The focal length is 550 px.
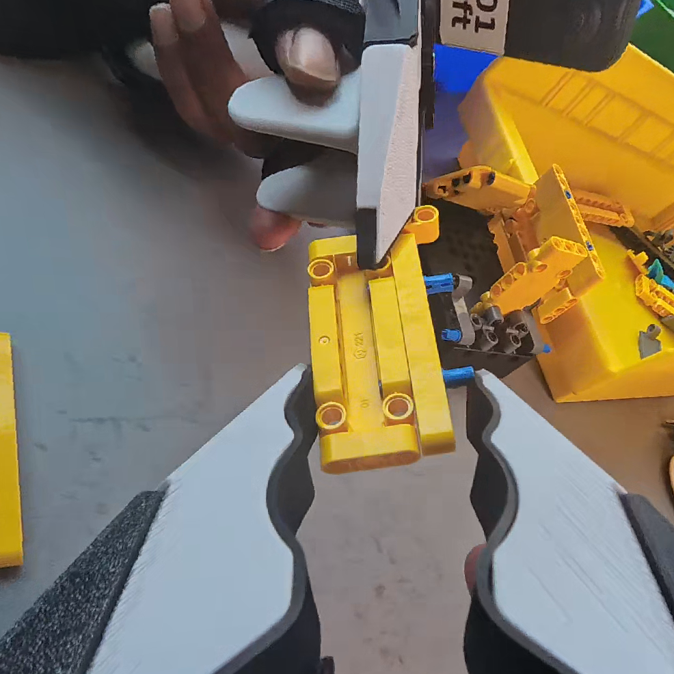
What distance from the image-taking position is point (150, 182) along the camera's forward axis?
9.95 inches

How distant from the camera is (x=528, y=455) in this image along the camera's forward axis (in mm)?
96

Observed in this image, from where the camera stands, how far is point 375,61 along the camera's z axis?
17.1cm

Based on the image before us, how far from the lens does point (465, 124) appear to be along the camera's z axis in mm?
363

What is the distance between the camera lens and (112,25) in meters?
0.279

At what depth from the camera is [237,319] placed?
237mm

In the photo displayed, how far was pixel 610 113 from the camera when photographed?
401mm
